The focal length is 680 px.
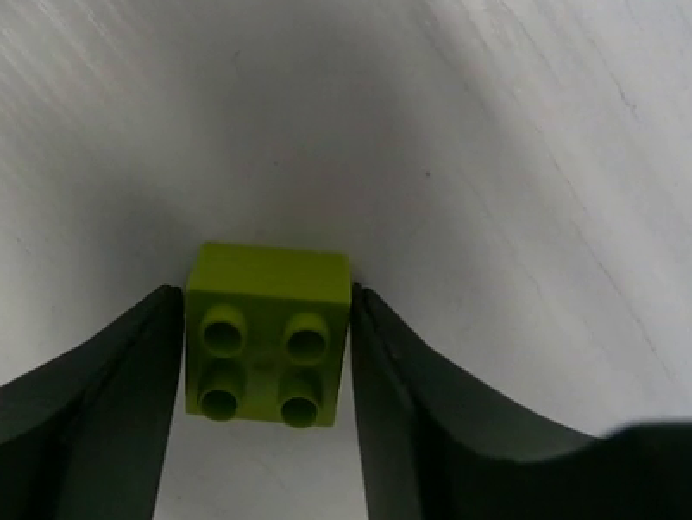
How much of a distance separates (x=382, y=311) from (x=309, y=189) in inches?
1.15

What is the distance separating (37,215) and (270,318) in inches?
2.18

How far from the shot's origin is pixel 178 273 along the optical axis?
0.480ft

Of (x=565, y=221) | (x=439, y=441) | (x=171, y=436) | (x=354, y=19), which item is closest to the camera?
(x=439, y=441)

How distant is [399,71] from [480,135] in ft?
0.068

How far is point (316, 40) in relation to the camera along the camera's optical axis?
12.3 cm

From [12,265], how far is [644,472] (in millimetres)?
141

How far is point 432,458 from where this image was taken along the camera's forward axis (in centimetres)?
6.8

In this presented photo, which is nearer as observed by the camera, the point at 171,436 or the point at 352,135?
the point at 352,135

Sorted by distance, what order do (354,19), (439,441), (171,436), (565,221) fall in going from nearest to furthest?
1. (439,441)
2. (354,19)
3. (565,221)
4. (171,436)

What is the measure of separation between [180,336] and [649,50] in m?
0.106

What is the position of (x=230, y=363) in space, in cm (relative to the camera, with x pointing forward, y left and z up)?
(13.6, 2.3, -2.1)

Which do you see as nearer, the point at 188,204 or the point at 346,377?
the point at 188,204

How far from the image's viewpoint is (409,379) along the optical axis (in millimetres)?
95

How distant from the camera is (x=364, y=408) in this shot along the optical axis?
0.118 meters

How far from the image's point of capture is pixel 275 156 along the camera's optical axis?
13.4 cm

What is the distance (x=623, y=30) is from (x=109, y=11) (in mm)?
94

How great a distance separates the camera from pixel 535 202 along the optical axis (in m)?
0.140

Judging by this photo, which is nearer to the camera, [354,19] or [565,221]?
[354,19]

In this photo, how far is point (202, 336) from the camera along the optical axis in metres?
0.129

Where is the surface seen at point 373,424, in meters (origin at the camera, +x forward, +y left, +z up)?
(0.107, -0.004, -0.025)

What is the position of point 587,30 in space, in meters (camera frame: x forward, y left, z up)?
(0.124, -0.044, 0.042)

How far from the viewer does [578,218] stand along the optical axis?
0.142m
